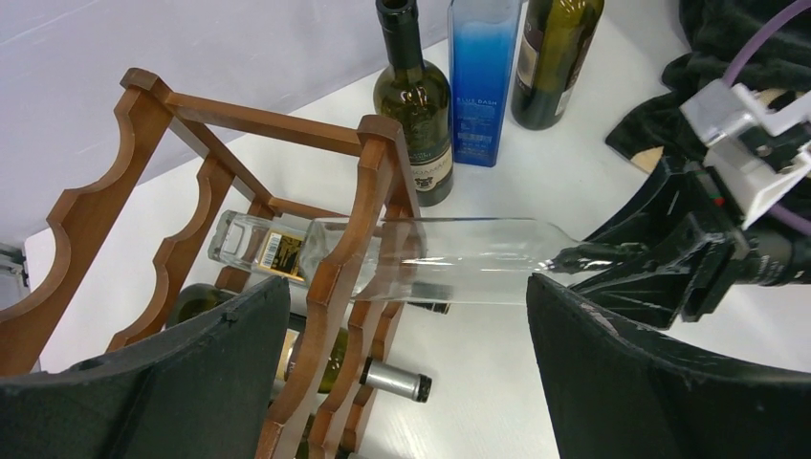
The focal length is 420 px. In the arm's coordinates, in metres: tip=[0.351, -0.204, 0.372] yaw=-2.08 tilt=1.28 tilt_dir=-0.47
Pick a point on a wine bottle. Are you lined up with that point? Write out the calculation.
Wine bottle: pixel (474, 265)
Where the gripper would land if lowered straight down: (446, 366)
Error right in the image: about 0.030 m
Error up in the image: about 0.052 m
Image right, in the arm's axes = (cos(yaw), sin(yaw)) = (cos(-2.08), sin(-2.08)) = (-0.487, -0.873)
Image up, in the arm's axes = (-sin(yaw), cos(yaw)) = (0.873, -0.487)
Move = error right * image right + error up * image up = 0.030 * (-0.487, -0.873) + 0.052 * (0.873, -0.487) = (0.031, -0.052) m
Target = tip + move = (0.351, -0.204) + (0.031, -0.052) = (0.382, -0.256) m
Distance to move = sqrt(0.031^2 + (-0.052)^2) = 0.061 m
Lined up (within 0.02 m)? 0.061 >= 0.02, so no
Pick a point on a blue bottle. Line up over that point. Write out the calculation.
Blue bottle: pixel (482, 83)
Where the gripper would land if lowered straight down: (446, 366)
Error right in the image: about 0.052 m
Error up in the image: about 0.254 m
Image right, in the arm's axes = (cos(yaw), sin(yaw)) = (cos(-2.08), sin(-2.08)) = (-0.487, -0.873)
Image up, in the arm's axes = (-sin(yaw), cos(yaw)) = (0.873, -0.487)
Move = error right * image right + error up * image up = 0.052 * (-0.487, -0.873) + 0.254 * (0.873, -0.487) = (0.196, -0.169) m
Target = tip + move = (0.351, -0.204) + (0.196, -0.169) = (0.547, -0.373) m
Distance to move = sqrt(0.196^2 + (-0.169)^2) = 0.259 m
Lined up before the move (within 0.02 m)? 0.259 >= 0.02, so no
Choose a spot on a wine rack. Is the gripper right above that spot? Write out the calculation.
Wine rack: pixel (153, 109)
Where the gripper would land if lowered straight down: (446, 366)
Error right in the image: about -0.224 m
Error up in the image: about 0.183 m
Image right, in the arm's axes = (cos(yaw), sin(yaw)) = (cos(-2.08), sin(-2.08)) = (-0.487, -0.873)
Image up, in the arm's axes = (-sin(yaw), cos(yaw)) = (0.873, -0.487)
Move = error right * image right + error up * image up = -0.224 * (-0.487, -0.873) + 0.183 * (0.873, -0.487) = (0.269, 0.106) m
Target = tip + move = (0.351, -0.204) + (0.269, 0.106) = (0.620, -0.098) m
Distance to move = sqrt(0.269^2 + 0.106^2) = 0.289 m
Lined up (within 0.02 m)? 0.289 >= 0.02, so no
